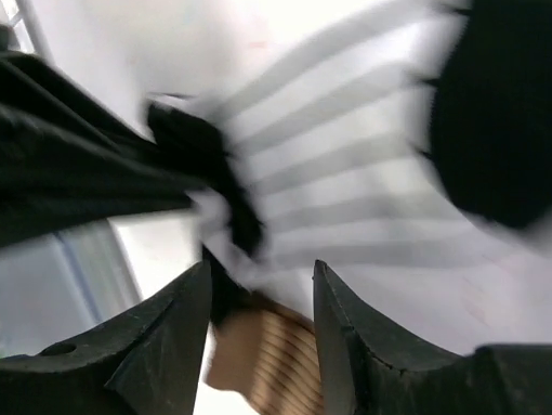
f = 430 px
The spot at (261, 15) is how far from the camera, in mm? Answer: Roughly 148 mm
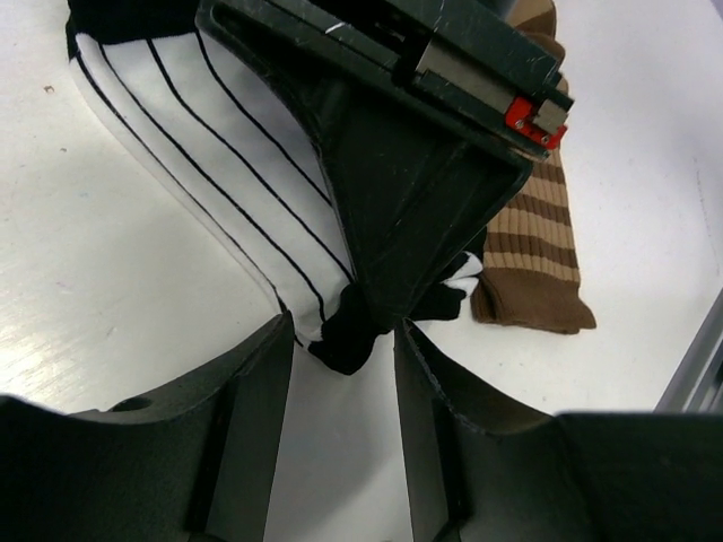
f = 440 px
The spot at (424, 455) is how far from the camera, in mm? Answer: Roughly 80 mm
